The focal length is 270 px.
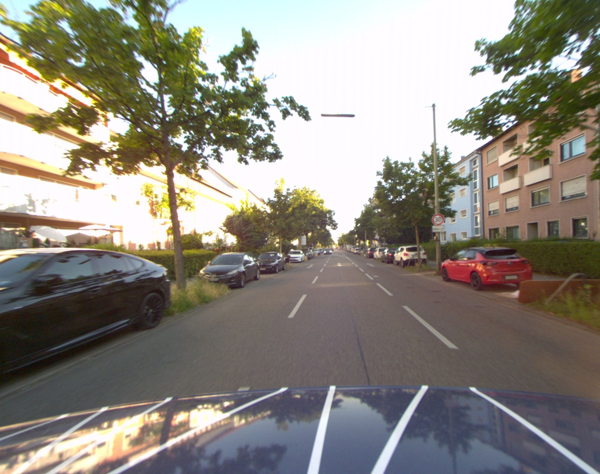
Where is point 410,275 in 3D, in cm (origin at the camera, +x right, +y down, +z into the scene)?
(643, 221, 1496)

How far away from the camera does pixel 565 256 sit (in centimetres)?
938

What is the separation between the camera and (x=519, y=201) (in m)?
22.6

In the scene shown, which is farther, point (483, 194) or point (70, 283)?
point (483, 194)

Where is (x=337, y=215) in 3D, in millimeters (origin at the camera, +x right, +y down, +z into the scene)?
(7376, -3947, 51617)

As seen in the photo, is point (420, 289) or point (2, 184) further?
point (2, 184)

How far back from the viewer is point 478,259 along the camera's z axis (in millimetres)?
8503

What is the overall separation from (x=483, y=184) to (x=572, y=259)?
74.1ft

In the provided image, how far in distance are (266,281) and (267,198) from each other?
9.49 metres

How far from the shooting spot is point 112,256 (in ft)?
47.6

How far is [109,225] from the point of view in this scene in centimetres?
2024

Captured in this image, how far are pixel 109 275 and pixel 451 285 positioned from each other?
36.3 feet

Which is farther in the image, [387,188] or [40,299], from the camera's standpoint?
[387,188]

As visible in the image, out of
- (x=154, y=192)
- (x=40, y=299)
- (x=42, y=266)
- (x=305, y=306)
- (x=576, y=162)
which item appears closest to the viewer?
(x=40, y=299)

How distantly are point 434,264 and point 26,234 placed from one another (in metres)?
24.4

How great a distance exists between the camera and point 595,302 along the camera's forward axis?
528 cm

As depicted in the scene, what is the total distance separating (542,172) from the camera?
63.8 ft

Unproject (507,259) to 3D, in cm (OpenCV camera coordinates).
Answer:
(664, 72, 791)

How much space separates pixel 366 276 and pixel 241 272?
272 inches

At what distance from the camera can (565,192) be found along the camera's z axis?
17.6 meters

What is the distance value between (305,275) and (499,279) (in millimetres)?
10862

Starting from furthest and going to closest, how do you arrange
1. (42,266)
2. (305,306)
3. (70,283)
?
(305,306)
(70,283)
(42,266)

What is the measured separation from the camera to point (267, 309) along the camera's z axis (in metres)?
7.74
